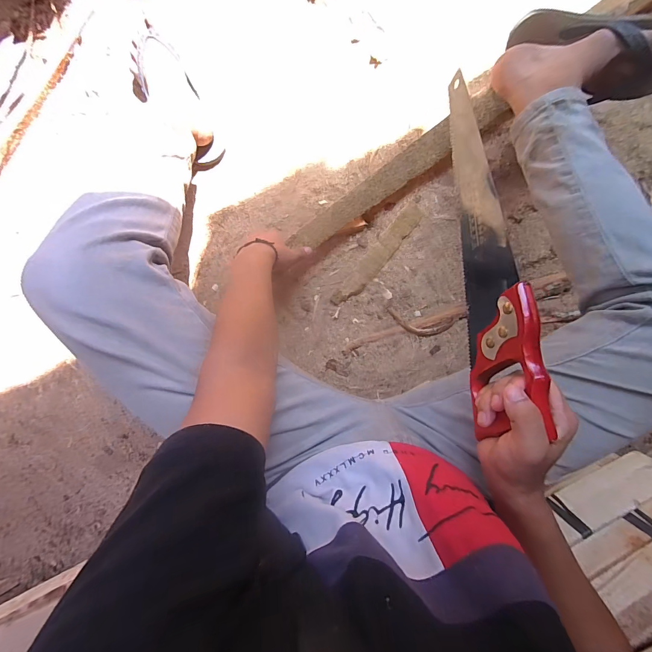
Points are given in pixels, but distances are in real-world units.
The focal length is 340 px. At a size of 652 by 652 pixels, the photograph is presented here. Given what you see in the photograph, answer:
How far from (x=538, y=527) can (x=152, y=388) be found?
387 mm

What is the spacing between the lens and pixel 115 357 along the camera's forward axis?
0.317m

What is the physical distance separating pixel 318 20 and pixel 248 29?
129mm

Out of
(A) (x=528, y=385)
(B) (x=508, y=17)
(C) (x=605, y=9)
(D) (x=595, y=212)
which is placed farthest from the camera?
(B) (x=508, y=17)

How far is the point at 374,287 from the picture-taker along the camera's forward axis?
2.130ft

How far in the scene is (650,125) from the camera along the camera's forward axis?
24.05 inches

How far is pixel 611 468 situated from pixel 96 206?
0.830 m

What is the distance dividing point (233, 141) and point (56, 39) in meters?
0.350

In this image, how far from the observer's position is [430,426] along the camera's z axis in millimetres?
425

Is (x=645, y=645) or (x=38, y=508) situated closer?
(x=645, y=645)

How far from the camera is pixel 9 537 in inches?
28.15

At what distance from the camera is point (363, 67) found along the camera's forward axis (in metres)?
0.627

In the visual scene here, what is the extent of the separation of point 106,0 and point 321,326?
0.690 meters

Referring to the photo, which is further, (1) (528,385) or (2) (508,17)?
(2) (508,17)

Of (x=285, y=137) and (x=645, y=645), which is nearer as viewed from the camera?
(x=645, y=645)

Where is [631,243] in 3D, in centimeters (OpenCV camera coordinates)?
(34.2, -9.3, 37.7)

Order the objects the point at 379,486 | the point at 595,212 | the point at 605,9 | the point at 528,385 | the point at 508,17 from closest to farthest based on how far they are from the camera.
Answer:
the point at 528,385 < the point at 379,486 < the point at 595,212 < the point at 605,9 < the point at 508,17

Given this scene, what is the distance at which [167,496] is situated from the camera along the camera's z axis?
0.666 feet

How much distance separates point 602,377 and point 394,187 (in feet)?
1.360

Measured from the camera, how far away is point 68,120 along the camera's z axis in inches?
24.55

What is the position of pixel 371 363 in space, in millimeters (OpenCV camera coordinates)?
(89, 74, 659)

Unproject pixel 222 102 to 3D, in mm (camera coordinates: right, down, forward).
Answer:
(-191, -411, 617)

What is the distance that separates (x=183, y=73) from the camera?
1.897 ft
